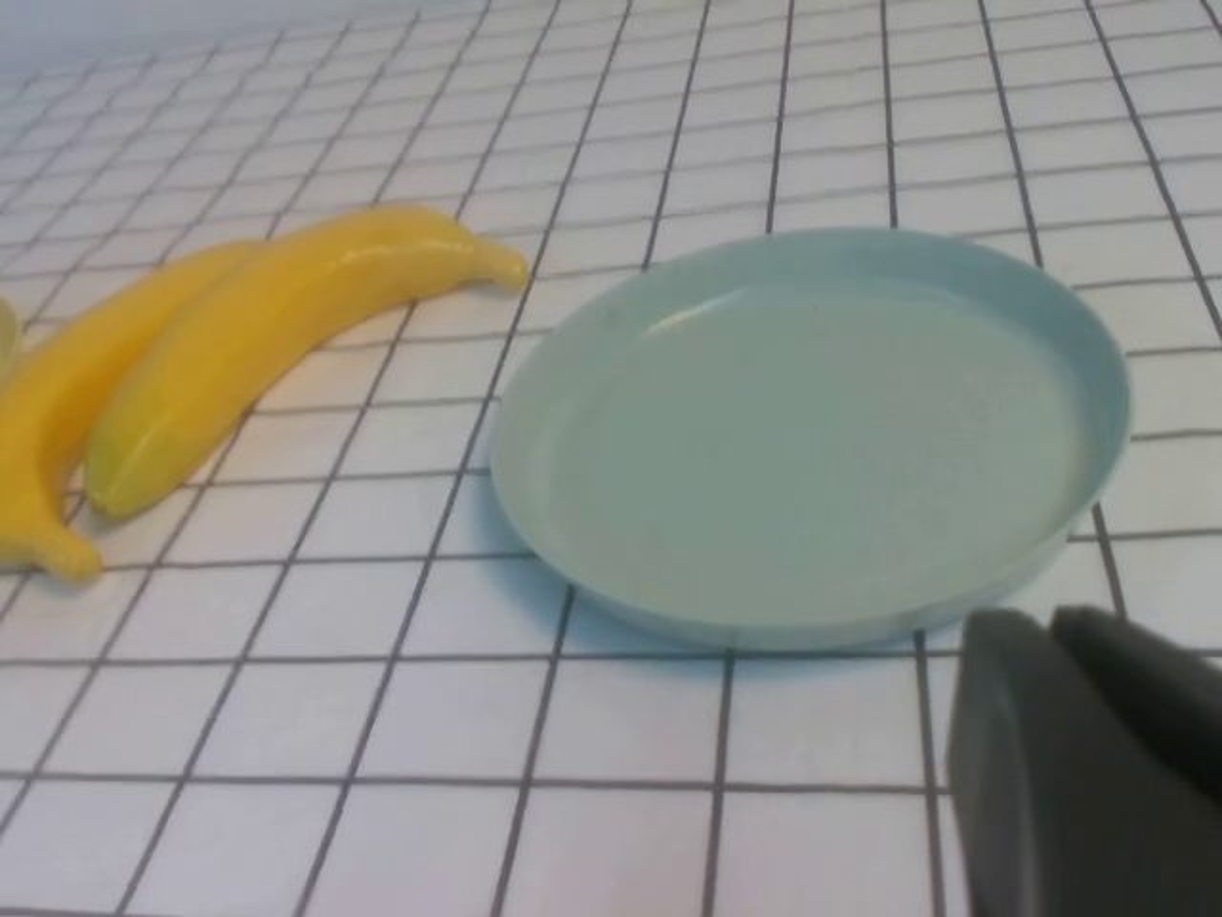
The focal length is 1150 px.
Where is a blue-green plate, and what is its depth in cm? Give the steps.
Location: (823, 430)
Opposite edges: (491, 438), (1127, 438)
Size in the image = 1127 - 491 = 636 px
Physical size ≈ 19.1 cm
Depth = focal length * physical size / size in the image = 1150 * 19.1 / 636 = 34.5 cm
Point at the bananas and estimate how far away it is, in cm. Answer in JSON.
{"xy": [268, 335], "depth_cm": 43.7}
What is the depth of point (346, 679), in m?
0.336
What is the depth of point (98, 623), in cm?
37.9
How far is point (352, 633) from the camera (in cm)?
35.0
